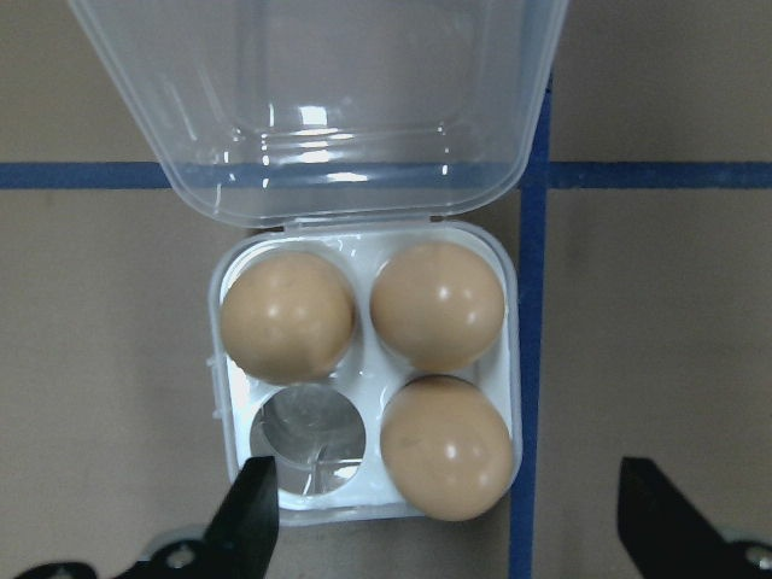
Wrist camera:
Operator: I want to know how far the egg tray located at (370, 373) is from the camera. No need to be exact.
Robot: 7 inches
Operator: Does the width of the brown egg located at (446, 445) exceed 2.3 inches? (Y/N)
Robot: N
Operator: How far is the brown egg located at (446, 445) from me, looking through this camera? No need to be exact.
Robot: 7 inches
